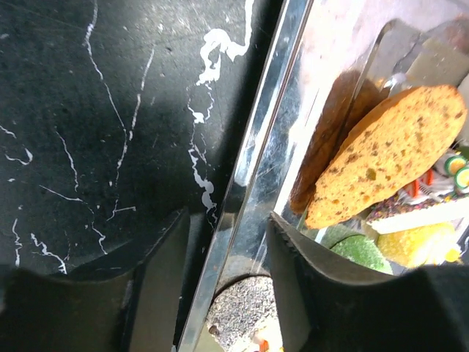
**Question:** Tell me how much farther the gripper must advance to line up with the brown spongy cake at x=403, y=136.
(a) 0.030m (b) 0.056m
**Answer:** a

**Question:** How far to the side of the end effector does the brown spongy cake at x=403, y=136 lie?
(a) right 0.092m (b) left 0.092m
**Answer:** a

